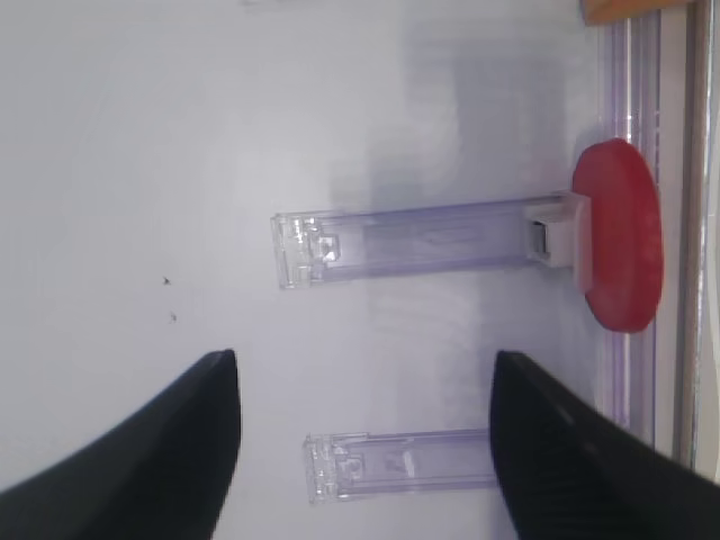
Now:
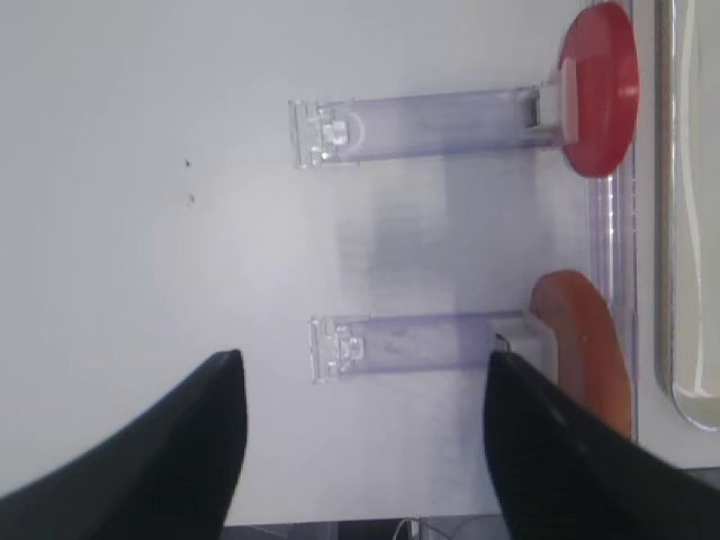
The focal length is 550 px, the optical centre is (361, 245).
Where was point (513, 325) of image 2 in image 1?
hidden
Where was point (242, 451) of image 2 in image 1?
on the gripper
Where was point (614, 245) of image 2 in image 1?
[633, 363]
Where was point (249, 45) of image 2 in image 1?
[226, 158]
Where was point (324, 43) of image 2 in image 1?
[309, 154]
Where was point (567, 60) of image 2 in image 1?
[580, 197]
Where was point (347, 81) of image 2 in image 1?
[335, 195]
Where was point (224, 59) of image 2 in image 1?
[199, 174]
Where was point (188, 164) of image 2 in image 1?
[167, 281]
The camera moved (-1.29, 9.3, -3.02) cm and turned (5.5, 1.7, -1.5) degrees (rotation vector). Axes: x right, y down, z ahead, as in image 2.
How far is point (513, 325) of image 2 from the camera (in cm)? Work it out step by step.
In image 1: hidden, so can't triangulate
Depth by eye ≈ 30.8 cm
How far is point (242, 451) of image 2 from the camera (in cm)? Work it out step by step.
In image 1: it moves with the camera, so can't triangulate
Depth by eye ≈ 11.8 cm
